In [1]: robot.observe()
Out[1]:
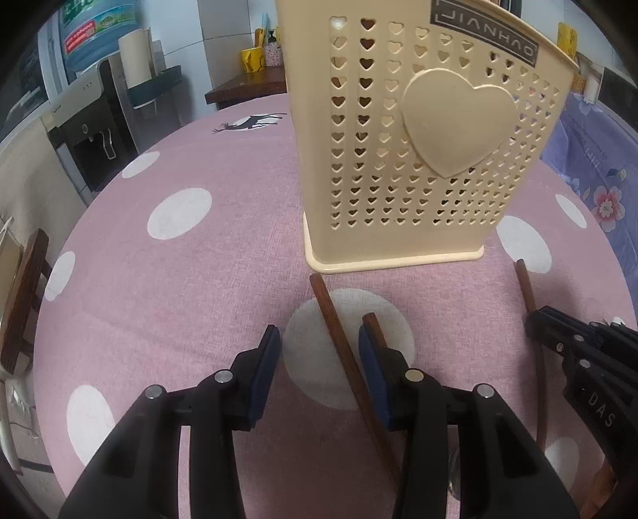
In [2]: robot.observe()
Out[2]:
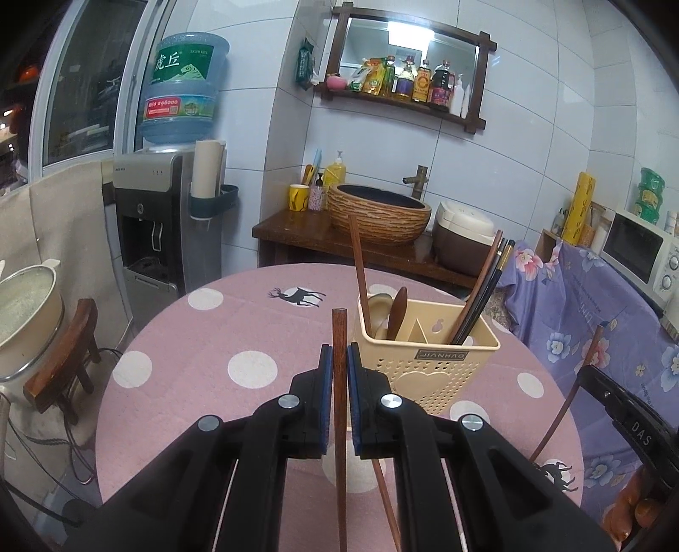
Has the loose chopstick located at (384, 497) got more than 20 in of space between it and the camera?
Nope.

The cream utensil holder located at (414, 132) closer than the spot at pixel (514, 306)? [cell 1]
Yep.

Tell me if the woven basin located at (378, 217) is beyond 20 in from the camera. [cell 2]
Yep.

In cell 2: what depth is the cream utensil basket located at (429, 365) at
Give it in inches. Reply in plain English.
I'd say 8.6 in.

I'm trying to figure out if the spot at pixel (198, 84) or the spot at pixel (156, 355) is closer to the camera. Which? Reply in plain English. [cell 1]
Looks like the spot at pixel (156, 355).

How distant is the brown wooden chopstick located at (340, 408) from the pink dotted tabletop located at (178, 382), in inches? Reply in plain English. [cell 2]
About 10.7 in.

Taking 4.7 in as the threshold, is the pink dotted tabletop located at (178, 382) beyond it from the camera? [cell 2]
Yep.

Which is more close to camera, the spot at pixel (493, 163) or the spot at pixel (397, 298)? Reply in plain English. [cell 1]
It's the spot at pixel (493, 163).

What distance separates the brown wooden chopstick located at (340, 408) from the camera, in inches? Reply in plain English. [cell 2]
Approximately 4.9 in.

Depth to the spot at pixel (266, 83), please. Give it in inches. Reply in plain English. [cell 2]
The spot at pixel (266, 83) sits about 25.2 in away.

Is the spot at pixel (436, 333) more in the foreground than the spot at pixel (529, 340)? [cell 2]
Yep.

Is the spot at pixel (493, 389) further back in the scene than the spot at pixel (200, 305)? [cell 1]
Nope.

